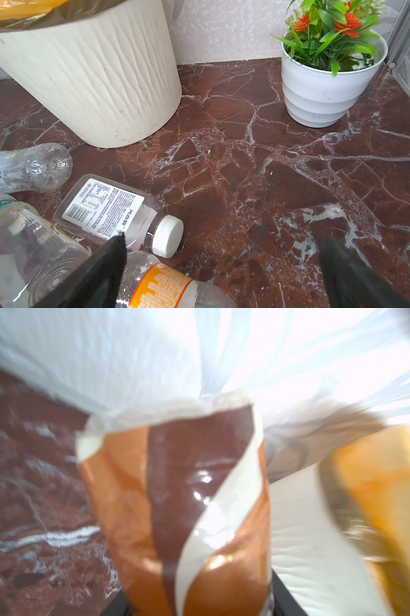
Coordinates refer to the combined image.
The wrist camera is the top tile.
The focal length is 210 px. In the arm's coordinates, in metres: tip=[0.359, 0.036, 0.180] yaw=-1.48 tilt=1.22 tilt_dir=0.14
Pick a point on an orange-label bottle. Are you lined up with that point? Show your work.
Orange-label bottle: at (162, 289)
Going straight down, the gripper lands at: (239, 295)
Offset right in the picture ≈ -0.064 m
Offset up in the picture ≈ 0.001 m
Picture right, in the arm's axes = (cos(yaw), sin(yaw)) = (cos(-1.48), sin(-1.48)) = (0.091, -0.996)
Picture up, in the arm's axes = (-sin(yaw), cos(yaw)) = (0.996, 0.091)
Move = offset right · picture right + offset up · picture up = -0.064 · (0.091, -0.996) + 0.001 · (0.996, 0.091) = (-0.005, 0.064) m
Target = tip + move = (0.359, 0.036) + (-0.005, 0.064) = (0.354, 0.100) m
Length of the move = √((-0.005)² + 0.064²) = 0.064 m
Lined up (within 0.02 m)? 0.064 ≥ 0.02, so no
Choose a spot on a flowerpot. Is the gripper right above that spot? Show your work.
Flowerpot: at (322, 100)
Going straight down, the gripper lands at: (239, 295)
Offset right in the picture ≈ 0.130 m
Offset up in the picture ≈ 0.186 m
Picture right, in the arm's axes = (cos(yaw), sin(yaw)) = (cos(-1.48), sin(-1.48)) = (0.091, -0.996)
Picture up, in the arm's axes = (-sin(yaw), cos(yaw)) = (0.996, 0.091)
Move = offset right · picture right + offset up · picture up = 0.130 · (0.091, -0.996) + 0.186 · (0.996, 0.091) = (0.197, -0.113) m
Target = tip + move = (0.359, 0.036) + (0.197, -0.113) = (0.556, -0.077) m
Length of the move = √(0.197² + (-0.113)²) = 0.227 m
Lined up (within 0.02 m)? 0.227 ≥ 0.02, so no
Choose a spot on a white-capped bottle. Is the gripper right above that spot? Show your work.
White-capped bottle: at (111, 213)
Going straight down, the gripper lands at: (239, 295)
Offset right in the picture ≈ -0.147 m
Offset up in the picture ≈ 0.075 m
Picture right, in the arm's axes = (cos(yaw), sin(yaw)) = (cos(-1.48), sin(-1.48)) = (0.091, -0.996)
Picture up, in the arm's axes = (-sin(yaw), cos(yaw)) = (0.996, 0.091)
Move = offset right · picture right + offset up · picture up = -0.147 · (0.091, -0.996) + 0.075 · (0.996, 0.091) = (0.061, 0.153) m
Target = tip + move = (0.359, 0.036) + (0.061, 0.153) = (0.420, 0.189) m
Length of the move = √(0.061² + 0.153²) = 0.165 m
Lined up (within 0.02 m)? 0.165 ≥ 0.02, so no
